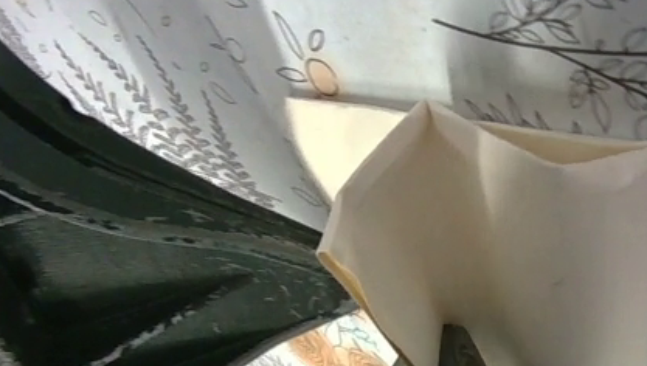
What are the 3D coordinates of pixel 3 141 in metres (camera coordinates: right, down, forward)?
(-0.055, -0.007, 0.129)

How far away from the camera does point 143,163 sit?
0.520ft

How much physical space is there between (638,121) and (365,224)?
0.046 meters

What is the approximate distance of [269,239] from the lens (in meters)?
0.160

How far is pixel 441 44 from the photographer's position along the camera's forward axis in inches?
4.70

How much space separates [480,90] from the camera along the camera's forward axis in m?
0.118

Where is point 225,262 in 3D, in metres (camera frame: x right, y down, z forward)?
(-0.022, 0.019, 0.162)

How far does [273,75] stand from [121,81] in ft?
0.313

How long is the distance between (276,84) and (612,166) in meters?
0.091

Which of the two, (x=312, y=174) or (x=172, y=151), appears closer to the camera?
(x=312, y=174)

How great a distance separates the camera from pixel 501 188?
0.111 metres

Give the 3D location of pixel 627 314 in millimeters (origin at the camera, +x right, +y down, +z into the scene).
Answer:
(53, 23, 110)

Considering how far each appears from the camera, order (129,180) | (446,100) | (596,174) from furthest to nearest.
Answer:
(129,180) → (446,100) → (596,174)

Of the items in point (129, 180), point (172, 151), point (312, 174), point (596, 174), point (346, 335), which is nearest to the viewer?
point (596, 174)

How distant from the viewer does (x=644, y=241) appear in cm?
10.3

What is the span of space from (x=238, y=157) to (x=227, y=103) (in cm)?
2.0

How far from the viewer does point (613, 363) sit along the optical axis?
0.116 meters

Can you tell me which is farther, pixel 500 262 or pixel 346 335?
pixel 346 335

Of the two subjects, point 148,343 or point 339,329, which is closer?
point 148,343

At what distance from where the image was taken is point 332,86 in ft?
0.499

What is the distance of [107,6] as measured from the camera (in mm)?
218

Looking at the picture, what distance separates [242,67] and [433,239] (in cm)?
7.9

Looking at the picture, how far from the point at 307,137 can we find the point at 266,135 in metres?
0.021
